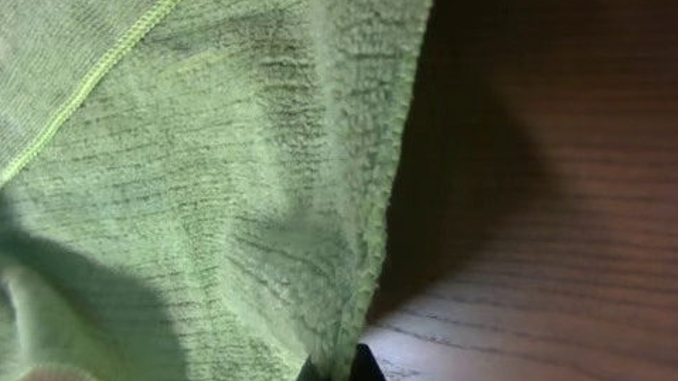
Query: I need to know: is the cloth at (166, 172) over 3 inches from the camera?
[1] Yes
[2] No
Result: 1
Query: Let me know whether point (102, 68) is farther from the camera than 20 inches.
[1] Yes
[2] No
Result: 2
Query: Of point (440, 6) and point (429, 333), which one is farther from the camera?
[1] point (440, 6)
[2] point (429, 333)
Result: 2
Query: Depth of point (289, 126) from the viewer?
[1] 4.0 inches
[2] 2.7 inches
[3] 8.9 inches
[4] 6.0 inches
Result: 4
